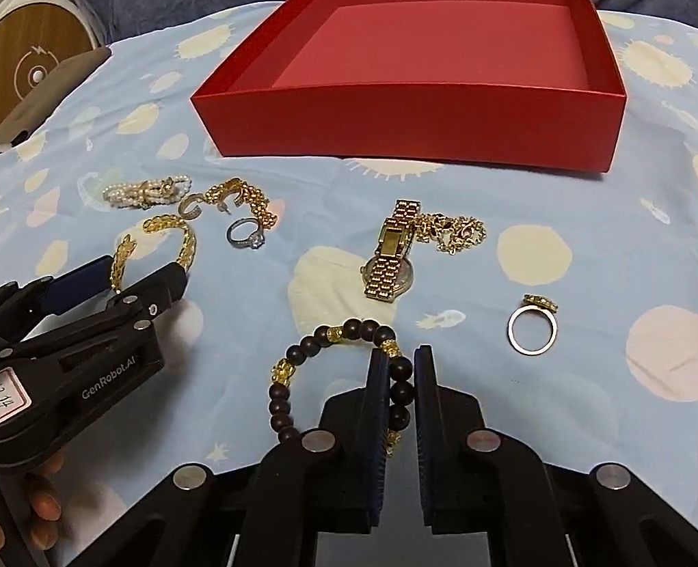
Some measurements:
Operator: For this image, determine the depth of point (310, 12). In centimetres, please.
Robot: 32.1 cm or so.
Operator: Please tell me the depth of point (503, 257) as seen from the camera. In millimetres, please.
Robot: Roughly 179 mm.
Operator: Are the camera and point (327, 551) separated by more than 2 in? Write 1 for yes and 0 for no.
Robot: 1
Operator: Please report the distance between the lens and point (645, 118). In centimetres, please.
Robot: Point (645, 118) sits about 19.8 cm away.
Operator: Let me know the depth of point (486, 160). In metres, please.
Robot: It's 0.205 m away.
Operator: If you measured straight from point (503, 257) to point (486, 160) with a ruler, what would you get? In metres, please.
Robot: It comes to 0.060 m.
